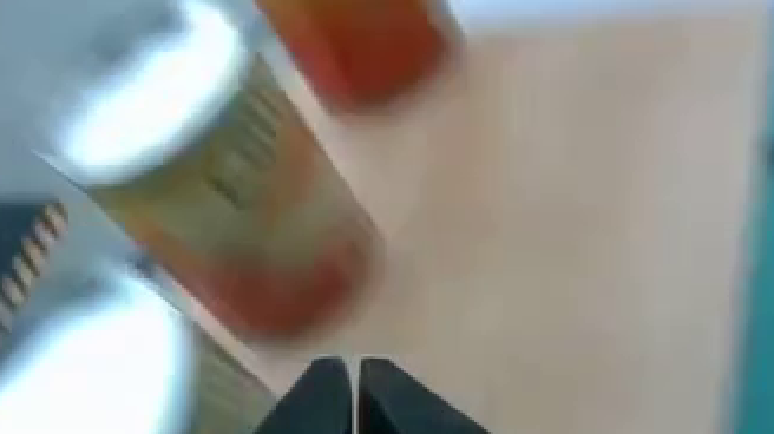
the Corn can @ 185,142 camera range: 192mm
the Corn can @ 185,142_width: 60mm
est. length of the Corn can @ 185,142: 109mm
